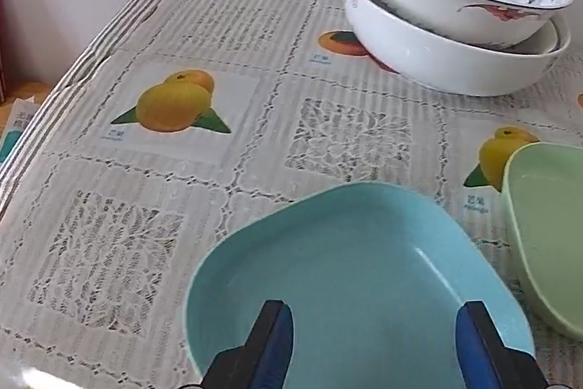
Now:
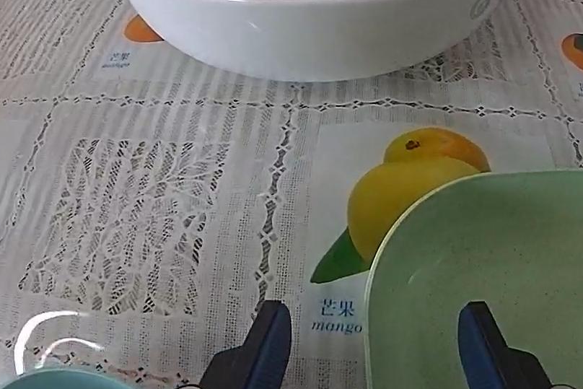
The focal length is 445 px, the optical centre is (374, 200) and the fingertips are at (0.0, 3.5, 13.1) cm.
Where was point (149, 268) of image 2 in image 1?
[381, 165]
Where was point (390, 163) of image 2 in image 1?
[498, 138]
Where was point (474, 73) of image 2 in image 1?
[530, 107]
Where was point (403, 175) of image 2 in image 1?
[504, 145]
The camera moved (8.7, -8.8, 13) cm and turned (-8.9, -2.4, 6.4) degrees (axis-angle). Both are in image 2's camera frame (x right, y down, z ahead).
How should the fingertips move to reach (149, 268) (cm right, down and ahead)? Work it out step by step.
Match in image 1: (381, 165)
Lens distortion: too large to triangulate
Estimated depth ≈ 14.5 cm
Right of the camera ≈ -8.1 cm
Down from the camera ≈ 2.4 cm
Offset = (right, down, depth) - fingertips = (-8.1, 2.4, 14.5) - (0.0, 3.5, 13.1) = (-8.1, -1.1, 1.4) cm
Between the fingers? no
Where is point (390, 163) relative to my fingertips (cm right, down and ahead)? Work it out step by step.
Match in image 1: (498, 138)
Lens distortion: small
Without the rotation = (498, 138) rotated by (8.9, 2.4, -6.4) degrees = (511, 49)
Parallax in x = 511 - 390 = 121 px
Pixels from centre = 511 - 374 = 137 px
Depth = (focal length × move right - pixels from centre × move ahead) / parallax = (445 × 8.7 - 137 × 13) / 121 = (3871.5 - 1781) / 121 = 2090.5 / 121 = 17.3 cm
Right of the camera = (x - centre x) × depth / focal length = (390 - 374) × 17.3 / 445 = 0.6 cm
Down from the camera = (y - centre y) × depth / focal length = (163 - 200) × 17.3 / 445 = -1.4 cm
Offset = (right, down, depth) - fingertips = (0.6, -1.4, 17.3) - (0.0, 3.5, 13.1) = (0.6, -4.9, 4.2) cm
Between the fingers? no
